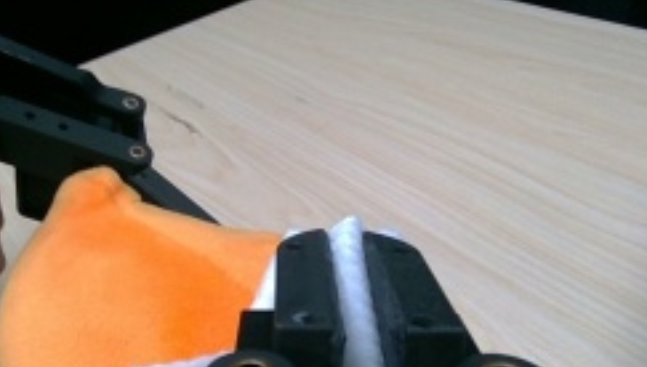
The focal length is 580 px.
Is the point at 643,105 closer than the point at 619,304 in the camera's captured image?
No

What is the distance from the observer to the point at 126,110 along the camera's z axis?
0.191 metres

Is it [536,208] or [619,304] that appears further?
[536,208]

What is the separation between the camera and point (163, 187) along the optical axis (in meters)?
0.180

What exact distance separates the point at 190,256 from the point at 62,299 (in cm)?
3.3

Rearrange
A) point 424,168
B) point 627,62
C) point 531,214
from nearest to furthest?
1. point 531,214
2. point 424,168
3. point 627,62

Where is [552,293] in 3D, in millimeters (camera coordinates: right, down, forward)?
(107, 52, 274)

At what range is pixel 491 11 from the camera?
55.9 cm

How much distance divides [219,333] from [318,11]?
0.516 metres

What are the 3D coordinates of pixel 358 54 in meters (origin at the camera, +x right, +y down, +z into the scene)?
(0.028, -0.109, 0.512)

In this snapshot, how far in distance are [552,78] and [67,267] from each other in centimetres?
39.4

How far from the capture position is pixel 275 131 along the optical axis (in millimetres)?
417

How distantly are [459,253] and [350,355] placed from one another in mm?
222

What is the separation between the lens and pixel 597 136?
0.377 metres

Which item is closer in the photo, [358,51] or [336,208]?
[336,208]

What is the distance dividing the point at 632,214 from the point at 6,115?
0.980ft

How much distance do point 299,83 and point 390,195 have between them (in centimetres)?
16.6

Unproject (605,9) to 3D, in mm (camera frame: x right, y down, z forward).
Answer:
(727, -447, 1594)

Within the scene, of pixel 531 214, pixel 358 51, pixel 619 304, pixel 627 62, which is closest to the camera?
pixel 619 304

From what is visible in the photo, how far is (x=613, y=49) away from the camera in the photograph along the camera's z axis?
0.475 meters

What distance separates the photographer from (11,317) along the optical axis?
13.4cm

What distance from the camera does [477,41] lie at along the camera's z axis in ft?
1.668

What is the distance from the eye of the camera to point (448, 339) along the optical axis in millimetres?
75
